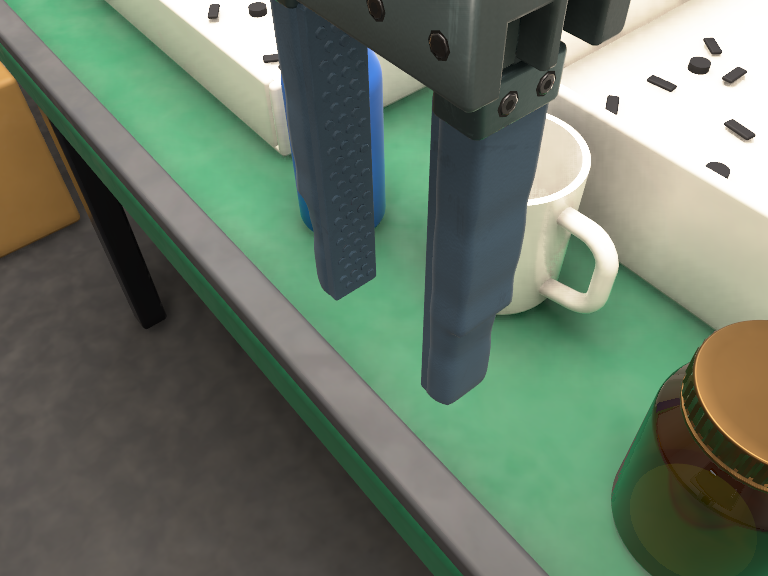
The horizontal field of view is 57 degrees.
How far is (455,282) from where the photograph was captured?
0.159 metres

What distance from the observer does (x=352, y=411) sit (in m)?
0.351

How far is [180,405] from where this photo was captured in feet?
4.092

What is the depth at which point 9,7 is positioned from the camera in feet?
2.038

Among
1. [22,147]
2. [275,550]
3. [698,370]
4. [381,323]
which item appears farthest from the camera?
[22,147]

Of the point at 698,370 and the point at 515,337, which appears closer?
the point at 698,370

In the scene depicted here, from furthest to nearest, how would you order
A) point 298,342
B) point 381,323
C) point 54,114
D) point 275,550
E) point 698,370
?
point 275,550 → point 54,114 → point 381,323 → point 298,342 → point 698,370

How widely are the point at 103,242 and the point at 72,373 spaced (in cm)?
27.7

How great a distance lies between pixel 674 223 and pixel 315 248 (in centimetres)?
24.2

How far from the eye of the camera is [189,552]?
1079 mm

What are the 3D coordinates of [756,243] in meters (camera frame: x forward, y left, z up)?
(0.348, -0.182, 0.022)

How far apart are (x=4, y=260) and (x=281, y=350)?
4.370 ft

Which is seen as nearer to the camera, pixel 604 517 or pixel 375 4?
pixel 375 4

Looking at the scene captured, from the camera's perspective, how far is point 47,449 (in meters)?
1.197

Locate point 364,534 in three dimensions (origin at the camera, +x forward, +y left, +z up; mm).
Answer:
(1091, 30, -378)

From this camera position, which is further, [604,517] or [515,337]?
[515,337]

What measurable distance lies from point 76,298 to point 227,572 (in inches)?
25.77

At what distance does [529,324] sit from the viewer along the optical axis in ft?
1.333

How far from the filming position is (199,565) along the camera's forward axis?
41.96 inches

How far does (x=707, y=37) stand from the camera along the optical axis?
1.918 ft

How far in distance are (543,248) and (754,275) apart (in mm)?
105

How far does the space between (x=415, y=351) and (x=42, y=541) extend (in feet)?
3.125

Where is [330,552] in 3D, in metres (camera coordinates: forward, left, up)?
(1.075, 0.081, -0.399)
